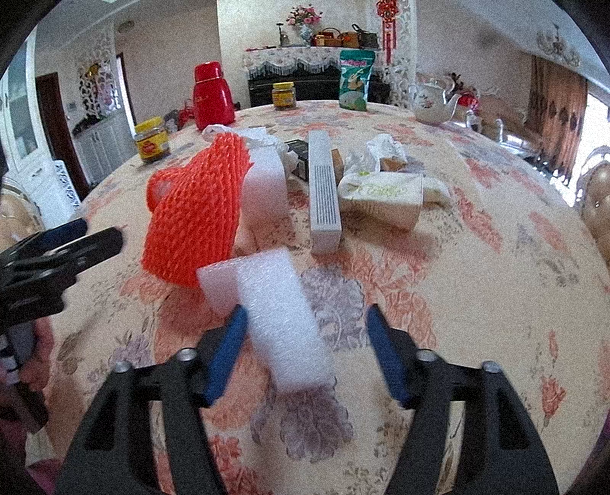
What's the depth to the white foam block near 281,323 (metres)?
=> 0.113
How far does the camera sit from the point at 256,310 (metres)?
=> 0.118
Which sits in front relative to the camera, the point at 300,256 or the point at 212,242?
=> point at 212,242
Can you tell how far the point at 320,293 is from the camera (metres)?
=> 0.185
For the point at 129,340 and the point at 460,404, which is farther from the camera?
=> point at 129,340
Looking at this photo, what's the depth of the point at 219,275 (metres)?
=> 0.141
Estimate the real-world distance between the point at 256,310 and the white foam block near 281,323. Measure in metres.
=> 0.016
